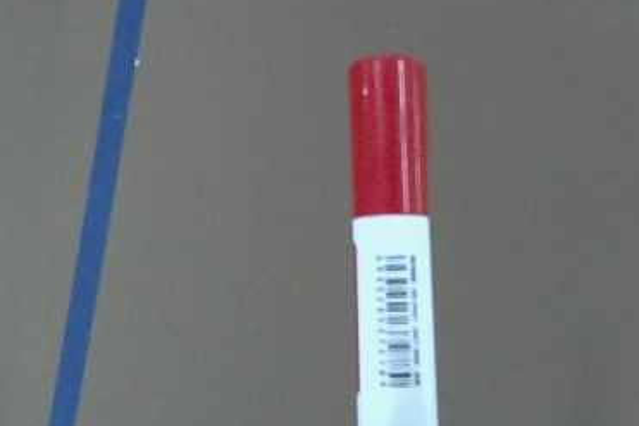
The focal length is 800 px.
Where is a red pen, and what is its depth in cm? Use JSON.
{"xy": [393, 321], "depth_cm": 14.0}
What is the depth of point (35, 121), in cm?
31.1
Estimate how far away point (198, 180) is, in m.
0.32
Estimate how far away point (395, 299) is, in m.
0.14
